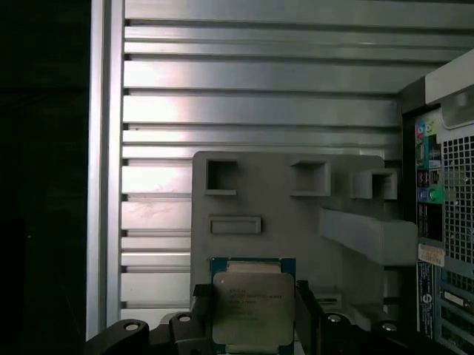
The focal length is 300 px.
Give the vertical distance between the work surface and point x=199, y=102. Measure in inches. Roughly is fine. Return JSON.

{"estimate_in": 0}

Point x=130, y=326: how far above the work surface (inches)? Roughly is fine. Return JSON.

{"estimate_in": 9}

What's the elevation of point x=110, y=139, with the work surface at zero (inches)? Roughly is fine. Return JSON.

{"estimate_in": 0}

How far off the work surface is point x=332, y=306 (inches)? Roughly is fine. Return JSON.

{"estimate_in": 1}

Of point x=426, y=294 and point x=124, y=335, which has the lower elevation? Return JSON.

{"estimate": "point x=426, y=294"}

